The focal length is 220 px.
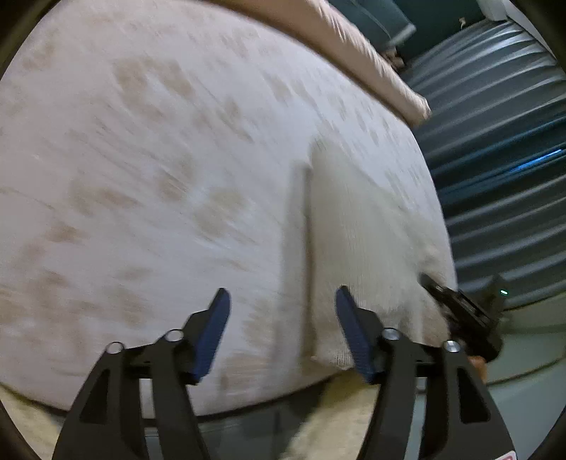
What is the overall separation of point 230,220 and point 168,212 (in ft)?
0.205

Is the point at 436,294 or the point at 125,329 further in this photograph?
the point at 436,294

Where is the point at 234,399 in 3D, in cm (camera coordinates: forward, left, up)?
(16.1, 4.7, -15.3)

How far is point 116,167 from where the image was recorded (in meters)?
0.153

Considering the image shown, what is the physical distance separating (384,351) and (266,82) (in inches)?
16.36

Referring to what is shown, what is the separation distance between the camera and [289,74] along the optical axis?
1.259ft

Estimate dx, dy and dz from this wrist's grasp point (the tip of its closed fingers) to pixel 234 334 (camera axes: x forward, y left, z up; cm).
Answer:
(5.3, 4.6, -5.5)

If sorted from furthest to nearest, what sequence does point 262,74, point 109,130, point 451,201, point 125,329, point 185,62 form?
point 451,201, point 262,74, point 185,62, point 109,130, point 125,329

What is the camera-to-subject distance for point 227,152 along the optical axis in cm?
23.4

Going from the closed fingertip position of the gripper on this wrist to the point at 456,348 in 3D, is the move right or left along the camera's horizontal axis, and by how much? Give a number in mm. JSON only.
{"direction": "right", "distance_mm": 69}

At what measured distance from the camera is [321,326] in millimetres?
219

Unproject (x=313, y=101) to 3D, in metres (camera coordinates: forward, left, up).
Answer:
(0.399, -0.063, 0.288)

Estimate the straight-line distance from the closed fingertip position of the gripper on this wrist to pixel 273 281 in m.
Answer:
0.095

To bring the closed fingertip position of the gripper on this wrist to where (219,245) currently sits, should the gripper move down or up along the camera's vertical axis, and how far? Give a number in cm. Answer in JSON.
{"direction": "up", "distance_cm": 2.6}

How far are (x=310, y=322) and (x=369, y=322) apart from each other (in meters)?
0.167

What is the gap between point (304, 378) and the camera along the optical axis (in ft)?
0.691

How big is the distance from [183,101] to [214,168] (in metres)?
0.109

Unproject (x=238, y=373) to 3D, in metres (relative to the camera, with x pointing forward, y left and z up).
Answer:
(0.172, 0.043, -0.127)

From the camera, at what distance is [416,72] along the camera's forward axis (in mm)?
1313

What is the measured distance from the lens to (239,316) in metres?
0.192

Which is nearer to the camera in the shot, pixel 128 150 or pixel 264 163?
pixel 128 150

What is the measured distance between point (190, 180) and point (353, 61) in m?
0.839

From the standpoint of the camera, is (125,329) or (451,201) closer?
(125,329)

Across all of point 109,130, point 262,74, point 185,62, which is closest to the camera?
point 109,130

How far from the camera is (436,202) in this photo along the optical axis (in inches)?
33.68

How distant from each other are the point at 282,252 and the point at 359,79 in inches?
35.11

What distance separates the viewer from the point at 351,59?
61.3cm
